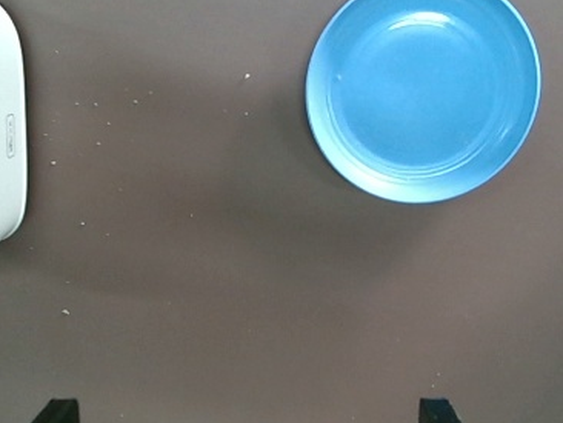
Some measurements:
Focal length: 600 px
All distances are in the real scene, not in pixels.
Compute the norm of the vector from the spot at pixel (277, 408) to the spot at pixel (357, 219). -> 23.3 cm
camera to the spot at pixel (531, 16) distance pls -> 50.0 cm
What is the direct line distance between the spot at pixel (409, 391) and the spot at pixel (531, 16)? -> 39.2 cm
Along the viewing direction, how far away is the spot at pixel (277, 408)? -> 65.1 cm
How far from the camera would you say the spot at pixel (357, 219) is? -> 57.1 cm
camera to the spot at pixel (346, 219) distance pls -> 57.1 cm
